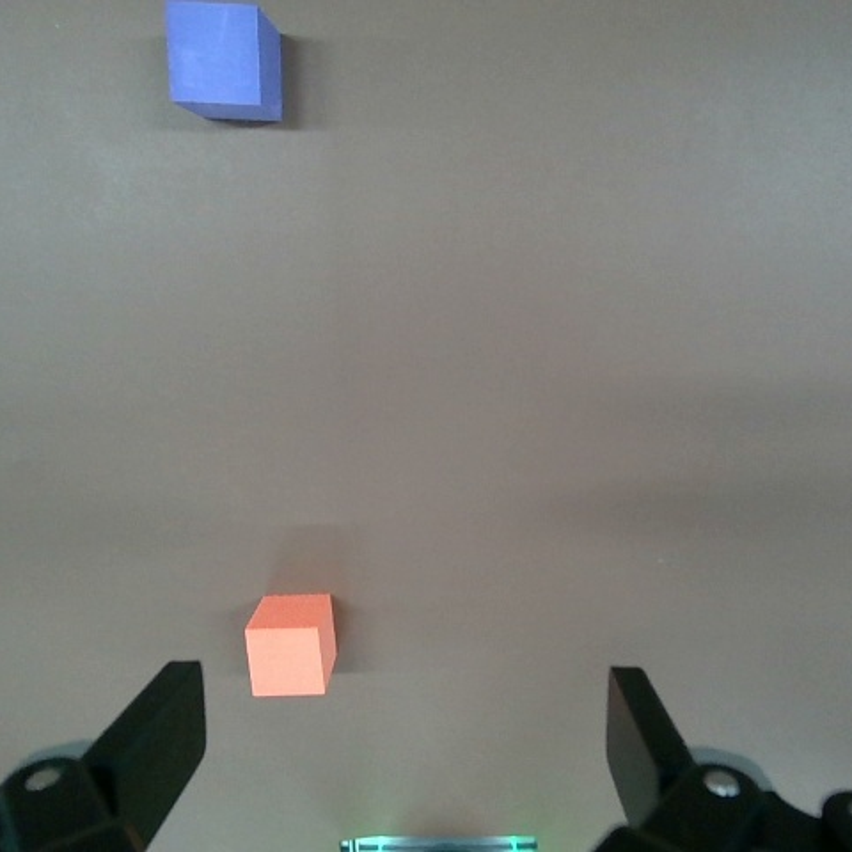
Q1. When packing items in order from the camera's right side to its left side, would the gripper be packed before the orange block at (x=288, y=634)?
A1. yes

Q2. Would the blue block at (x=226, y=71) have to move leftward in the picture to reach its centre?
A2. no

Q3. If the robot must leave behind whichever item appears nearer the top of the photo, which of the blue block at (x=226, y=71) or the orange block at (x=288, y=634) does it take?
A3. the orange block

Q4. Dragging the blue block at (x=226, y=71) to the left in the image: away from the centre or toward the centre?
A4. away from the centre

Q5. If this photo were cut into a left photo and a right photo, which one, right or left, would the orange block at (x=288, y=634) mostly fit into?
A5. left

